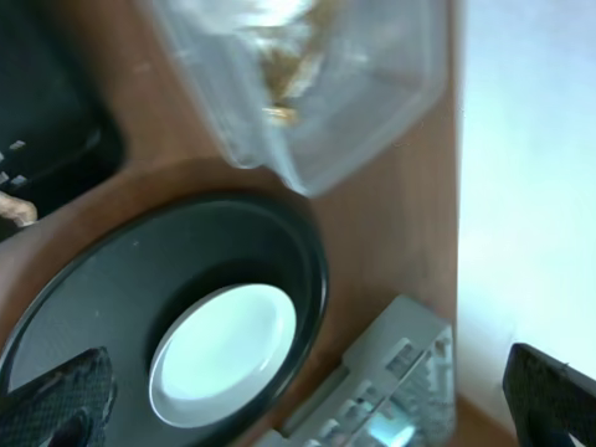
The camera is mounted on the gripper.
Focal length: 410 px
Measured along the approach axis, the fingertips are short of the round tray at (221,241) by 28.4 centimetres.
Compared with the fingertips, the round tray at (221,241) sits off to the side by 9.2 centimetres to the left.
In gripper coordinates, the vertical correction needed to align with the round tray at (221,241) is 12.1 centimetres down.
